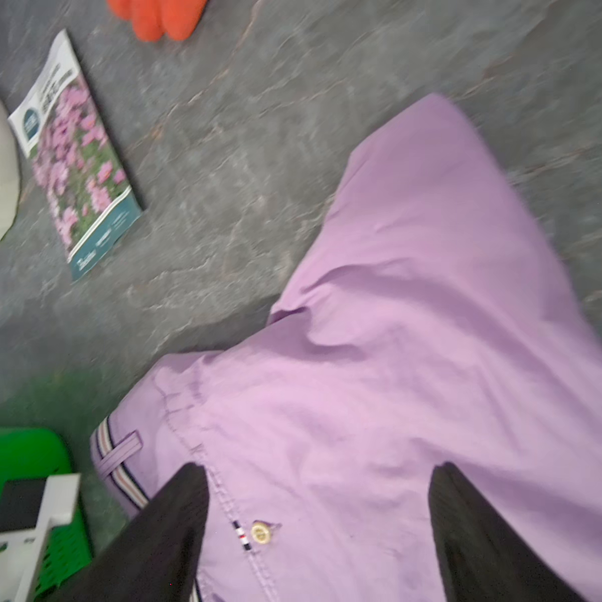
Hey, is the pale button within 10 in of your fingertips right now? yes
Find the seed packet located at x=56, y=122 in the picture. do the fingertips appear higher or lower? lower
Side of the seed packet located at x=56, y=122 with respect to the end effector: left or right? left
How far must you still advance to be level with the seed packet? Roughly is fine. 10 in
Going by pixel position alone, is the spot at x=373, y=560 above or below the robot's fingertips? below
